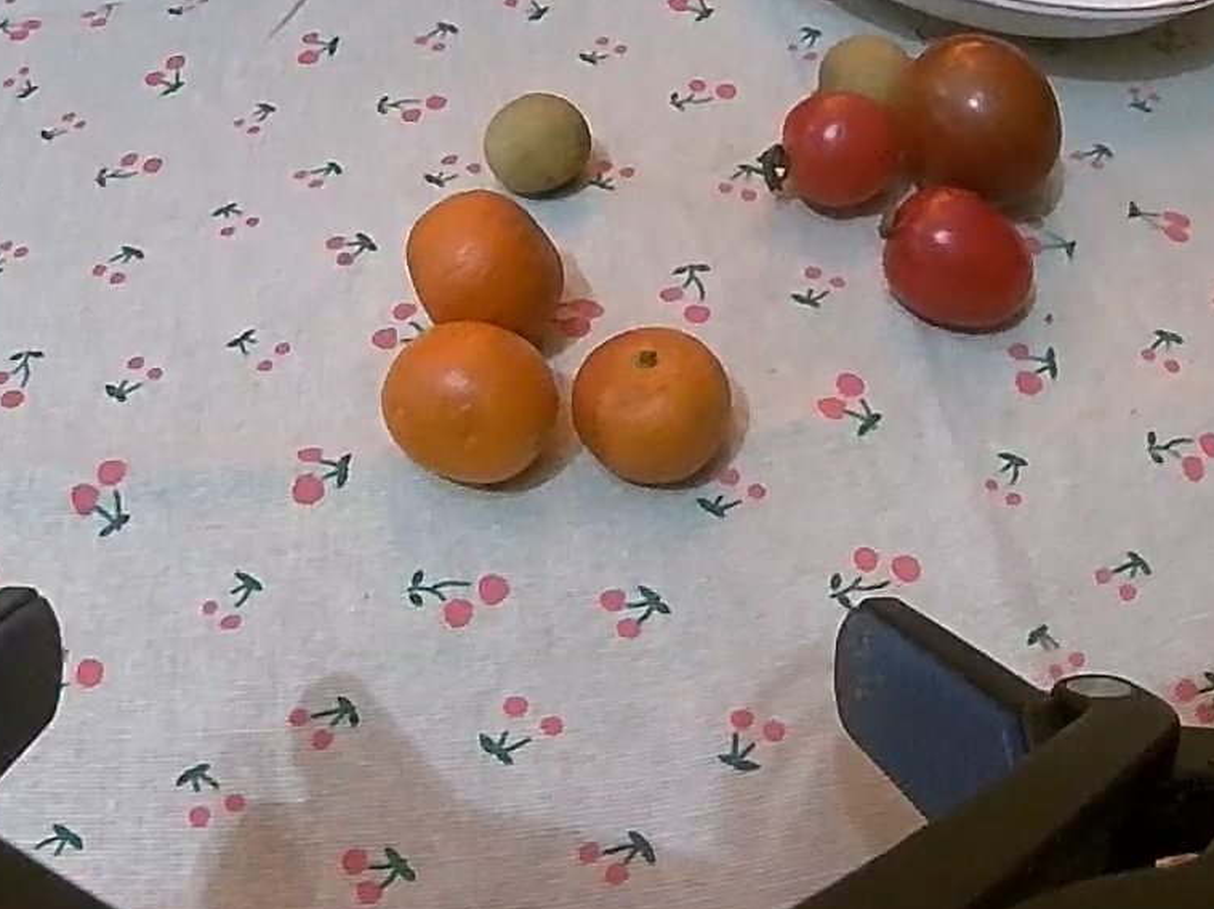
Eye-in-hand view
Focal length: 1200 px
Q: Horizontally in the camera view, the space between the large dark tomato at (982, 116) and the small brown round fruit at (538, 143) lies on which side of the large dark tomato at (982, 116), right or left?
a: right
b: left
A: b
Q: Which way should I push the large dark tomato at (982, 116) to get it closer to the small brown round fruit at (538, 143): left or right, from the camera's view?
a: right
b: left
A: b
